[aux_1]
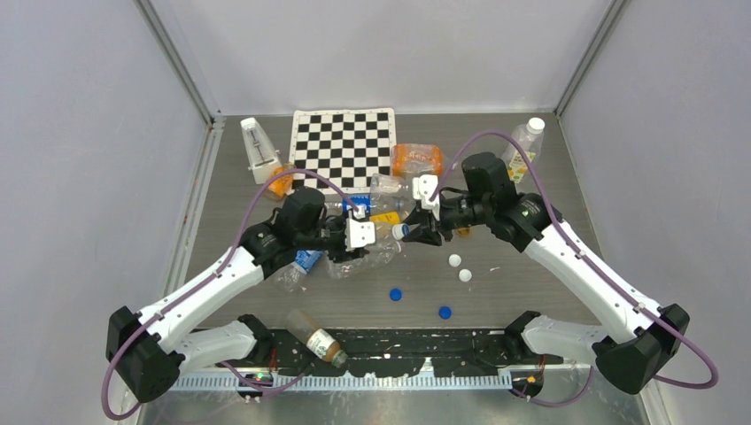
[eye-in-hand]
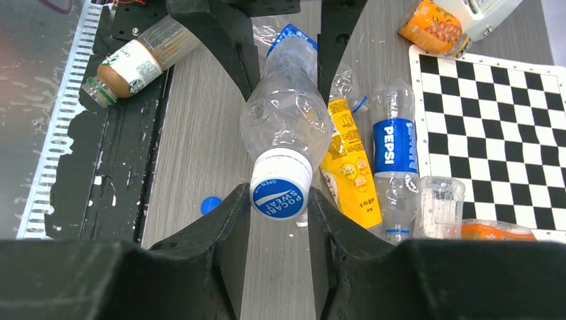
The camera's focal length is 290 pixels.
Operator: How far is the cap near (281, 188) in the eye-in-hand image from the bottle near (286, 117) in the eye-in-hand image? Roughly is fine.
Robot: 5 cm
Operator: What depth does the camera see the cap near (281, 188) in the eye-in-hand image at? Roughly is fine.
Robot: 14 cm
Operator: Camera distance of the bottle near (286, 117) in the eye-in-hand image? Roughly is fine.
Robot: 17 cm
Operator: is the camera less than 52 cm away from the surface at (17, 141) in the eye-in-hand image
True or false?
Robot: True
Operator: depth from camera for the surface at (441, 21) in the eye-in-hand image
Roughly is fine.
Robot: 46 cm
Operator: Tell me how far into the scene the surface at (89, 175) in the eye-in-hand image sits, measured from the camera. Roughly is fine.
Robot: 36 cm
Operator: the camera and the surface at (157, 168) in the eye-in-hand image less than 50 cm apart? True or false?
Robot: True
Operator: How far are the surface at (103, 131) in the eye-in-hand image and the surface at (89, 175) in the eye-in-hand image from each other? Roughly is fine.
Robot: 6 cm
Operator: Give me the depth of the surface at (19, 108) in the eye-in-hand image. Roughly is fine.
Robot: 37 cm
